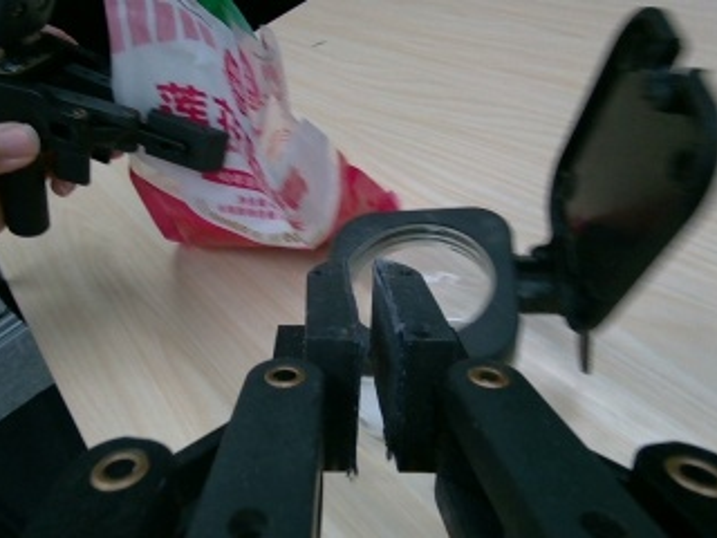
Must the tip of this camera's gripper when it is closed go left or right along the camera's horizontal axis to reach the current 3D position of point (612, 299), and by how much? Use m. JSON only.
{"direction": "right", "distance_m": 0.069}

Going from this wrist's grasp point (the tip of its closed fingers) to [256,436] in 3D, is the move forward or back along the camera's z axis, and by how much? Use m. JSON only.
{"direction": "back", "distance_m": 0.057}

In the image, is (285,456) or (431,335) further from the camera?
(431,335)

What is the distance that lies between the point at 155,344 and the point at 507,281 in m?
0.218

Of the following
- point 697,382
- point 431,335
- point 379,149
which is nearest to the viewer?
point 431,335

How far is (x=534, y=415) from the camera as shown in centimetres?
6.3

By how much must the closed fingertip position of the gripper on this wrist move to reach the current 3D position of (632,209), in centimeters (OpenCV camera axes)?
(7.1, -2.2, 1.8)

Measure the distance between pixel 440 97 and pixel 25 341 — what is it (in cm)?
127.0

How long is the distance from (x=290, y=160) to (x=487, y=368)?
18.4 cm

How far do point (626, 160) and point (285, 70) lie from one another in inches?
16.84

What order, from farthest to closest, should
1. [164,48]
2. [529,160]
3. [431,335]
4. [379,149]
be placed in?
[379,149] → [529,160] → [164,48] → [431,335]

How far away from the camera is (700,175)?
4.08 inches

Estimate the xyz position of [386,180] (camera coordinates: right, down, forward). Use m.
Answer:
(0.020, -0.064, 0.356)

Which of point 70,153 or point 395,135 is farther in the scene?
point 395,135

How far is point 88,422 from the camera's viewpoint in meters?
0.267

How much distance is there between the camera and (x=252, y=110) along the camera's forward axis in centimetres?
22.3

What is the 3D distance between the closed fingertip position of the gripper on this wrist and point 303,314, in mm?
182

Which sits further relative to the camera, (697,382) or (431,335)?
(697,382)

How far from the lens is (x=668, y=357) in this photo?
0.781ft

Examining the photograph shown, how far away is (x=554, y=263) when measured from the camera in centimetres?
18.0

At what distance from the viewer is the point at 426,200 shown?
0.335 m

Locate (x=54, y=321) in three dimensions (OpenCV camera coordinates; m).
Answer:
(-0.214, 0.037, 0.325)

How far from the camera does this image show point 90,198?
1.363 ft

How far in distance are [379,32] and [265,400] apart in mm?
521

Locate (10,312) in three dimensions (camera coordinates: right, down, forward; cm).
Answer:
(-97.3, 12.3, 127.6)

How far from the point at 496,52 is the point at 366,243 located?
32.0 cm

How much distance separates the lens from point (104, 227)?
0.385 metres
